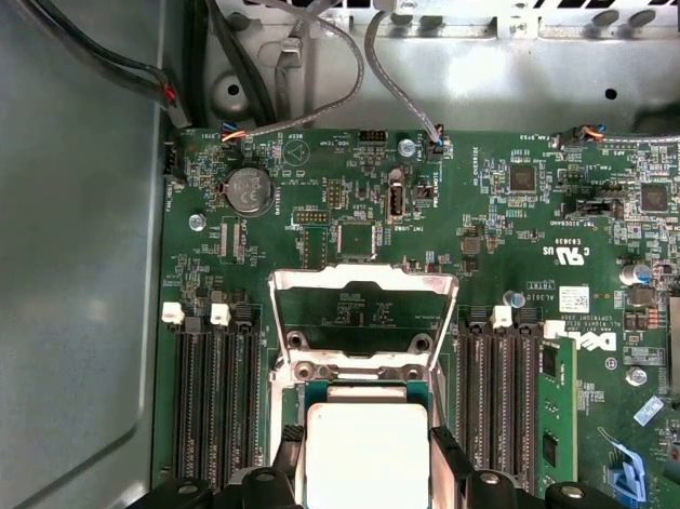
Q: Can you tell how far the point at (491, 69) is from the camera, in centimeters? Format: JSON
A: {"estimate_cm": 21.1}
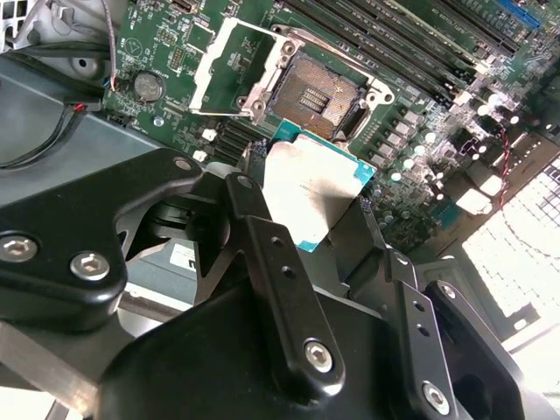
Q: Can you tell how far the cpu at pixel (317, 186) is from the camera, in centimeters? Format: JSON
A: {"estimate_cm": 14.9}
